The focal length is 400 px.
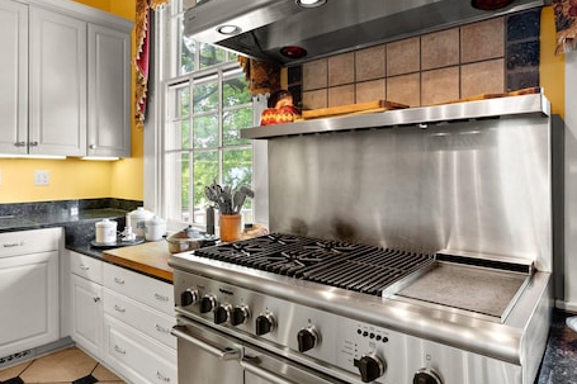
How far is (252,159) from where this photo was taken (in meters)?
2.16

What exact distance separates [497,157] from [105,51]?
9.45 feet

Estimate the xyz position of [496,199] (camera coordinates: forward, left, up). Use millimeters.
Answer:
(1354, -674, -23)

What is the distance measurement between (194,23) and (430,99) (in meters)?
0.96

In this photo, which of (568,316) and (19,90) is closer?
(568,316)

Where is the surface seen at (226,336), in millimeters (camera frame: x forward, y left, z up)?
(1323, 211, -482)

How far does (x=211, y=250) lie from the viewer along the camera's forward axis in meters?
1.50

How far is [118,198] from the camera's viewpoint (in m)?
3.35

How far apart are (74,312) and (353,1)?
2.44m

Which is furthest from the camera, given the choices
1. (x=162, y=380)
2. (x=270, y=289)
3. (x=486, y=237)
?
(x=162, y=380)

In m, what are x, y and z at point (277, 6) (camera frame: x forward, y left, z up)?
(1.34, 0.04, 0.63)

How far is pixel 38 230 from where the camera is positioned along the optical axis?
7.91 ft

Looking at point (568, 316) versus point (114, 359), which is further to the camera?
point (114, 359)

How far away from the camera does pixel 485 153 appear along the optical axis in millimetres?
1366

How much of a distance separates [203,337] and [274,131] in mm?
840

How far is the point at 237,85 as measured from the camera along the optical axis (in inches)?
99.0

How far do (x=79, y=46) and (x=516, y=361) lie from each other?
10.5 ft

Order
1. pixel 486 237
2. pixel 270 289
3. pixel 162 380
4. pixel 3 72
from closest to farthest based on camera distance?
1. pixel 270 289
2. pixel 486 237
3. pixel 162 380
4. pixel 3 72

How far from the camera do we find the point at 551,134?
128cm

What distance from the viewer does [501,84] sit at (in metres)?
1.41

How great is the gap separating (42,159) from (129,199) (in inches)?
28.8

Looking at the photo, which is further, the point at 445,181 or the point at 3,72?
the point at 3,72

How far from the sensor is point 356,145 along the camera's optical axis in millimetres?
1660
